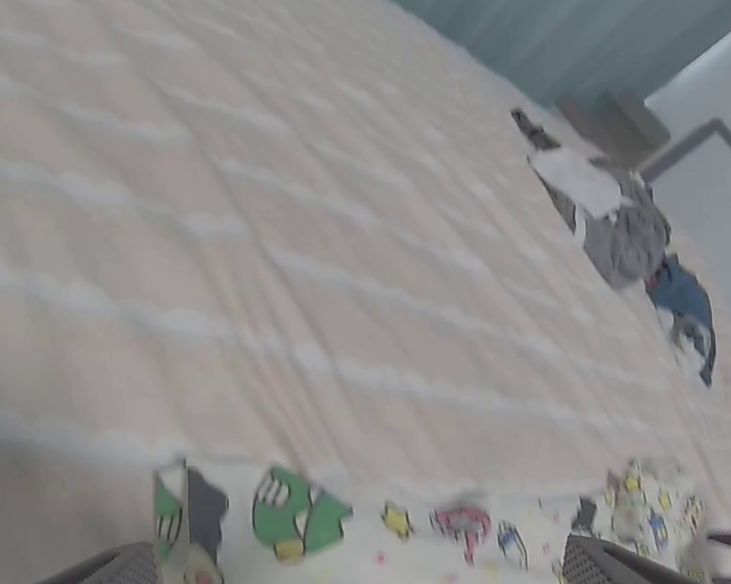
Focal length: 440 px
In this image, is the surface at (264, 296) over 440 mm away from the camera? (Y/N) N.
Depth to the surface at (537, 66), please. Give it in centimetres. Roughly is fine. 152
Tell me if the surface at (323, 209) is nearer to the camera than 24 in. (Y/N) Y.
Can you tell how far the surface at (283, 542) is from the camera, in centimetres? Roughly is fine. 17
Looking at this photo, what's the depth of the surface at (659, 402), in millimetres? 580
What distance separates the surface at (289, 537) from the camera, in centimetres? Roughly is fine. 18
